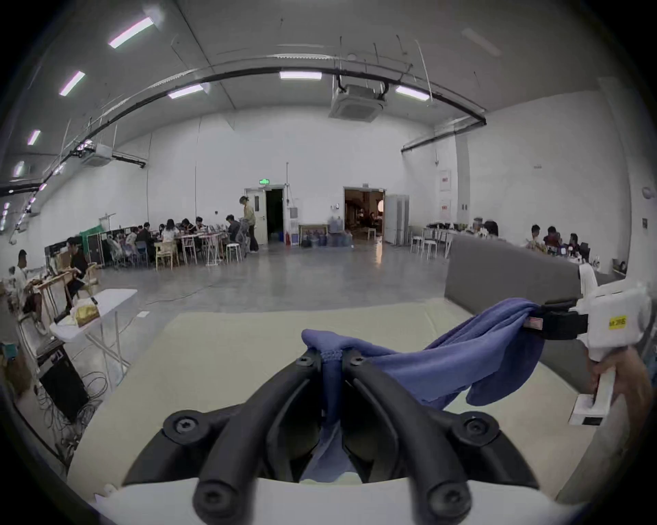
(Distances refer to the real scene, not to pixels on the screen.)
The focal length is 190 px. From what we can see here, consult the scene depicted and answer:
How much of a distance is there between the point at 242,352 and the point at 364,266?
148.28 inches

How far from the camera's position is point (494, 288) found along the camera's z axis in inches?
33.81

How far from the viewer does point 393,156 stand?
669.3 cm

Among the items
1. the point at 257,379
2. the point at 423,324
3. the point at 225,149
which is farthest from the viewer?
the point at 225,149

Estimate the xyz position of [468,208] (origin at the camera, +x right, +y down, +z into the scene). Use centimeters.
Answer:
(558.3, -218.9, 627.7)

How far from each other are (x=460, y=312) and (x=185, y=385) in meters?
1.568

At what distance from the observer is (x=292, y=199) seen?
6527 mm

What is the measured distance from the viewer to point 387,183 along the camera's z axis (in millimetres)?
6957

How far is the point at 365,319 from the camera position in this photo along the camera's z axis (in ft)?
3.682

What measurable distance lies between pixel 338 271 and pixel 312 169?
4317 mm

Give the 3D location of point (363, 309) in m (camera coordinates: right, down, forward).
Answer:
(0.223, 0.303, 1.229)

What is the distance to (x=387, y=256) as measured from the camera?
17.161ft

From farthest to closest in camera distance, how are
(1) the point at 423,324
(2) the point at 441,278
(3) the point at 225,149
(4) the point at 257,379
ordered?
(3) the point at 225,149 → (2) the point at 441,278 → (1) the point at 423,324 → (4) the point at 257,379

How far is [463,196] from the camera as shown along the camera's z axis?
20.470 feet

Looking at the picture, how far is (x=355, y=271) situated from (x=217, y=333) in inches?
129.91

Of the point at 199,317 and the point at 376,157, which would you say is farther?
the point at 376,157

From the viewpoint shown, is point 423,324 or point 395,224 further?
point 395,224

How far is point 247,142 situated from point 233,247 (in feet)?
13.177

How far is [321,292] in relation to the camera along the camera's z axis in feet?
9.609

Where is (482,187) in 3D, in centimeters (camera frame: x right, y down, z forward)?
(572.0, -283.3, 541.0)

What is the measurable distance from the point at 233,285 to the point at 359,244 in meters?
4.793

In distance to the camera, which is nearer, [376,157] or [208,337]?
[208,337]

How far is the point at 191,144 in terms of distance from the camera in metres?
5.193
